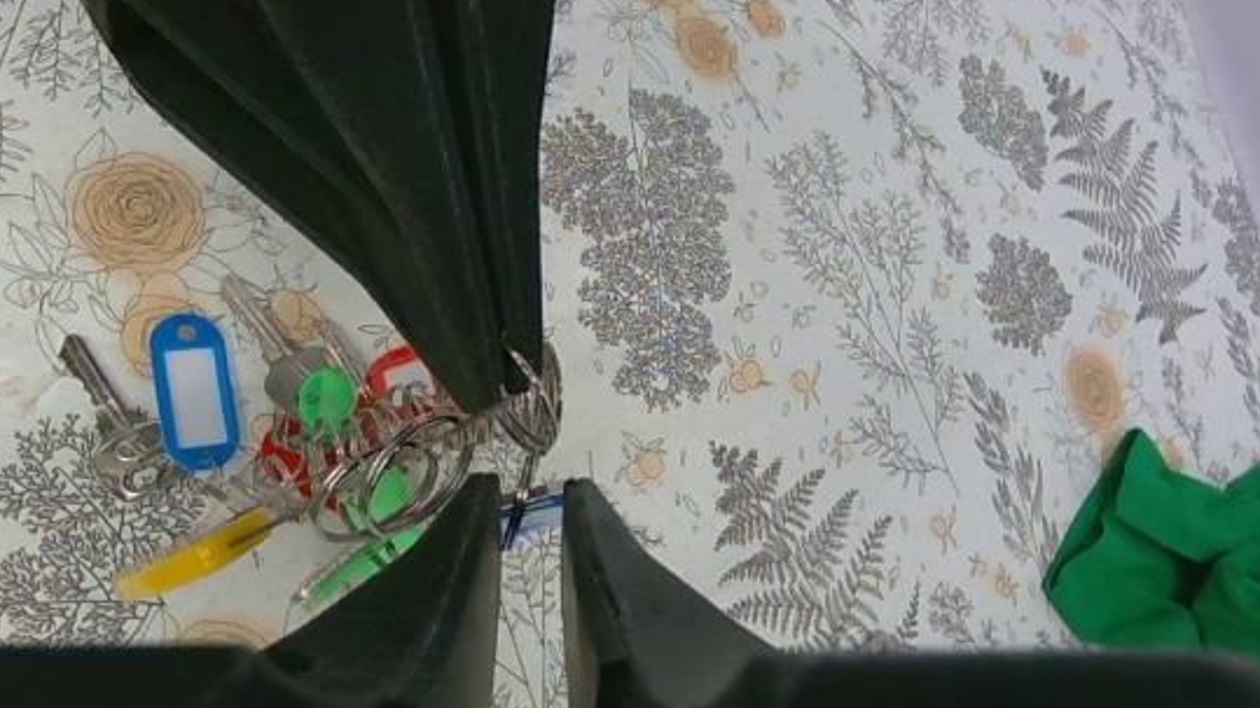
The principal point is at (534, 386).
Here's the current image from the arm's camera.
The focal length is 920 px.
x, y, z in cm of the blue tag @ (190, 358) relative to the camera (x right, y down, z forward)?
(-10.4, -0.9, 27.7)
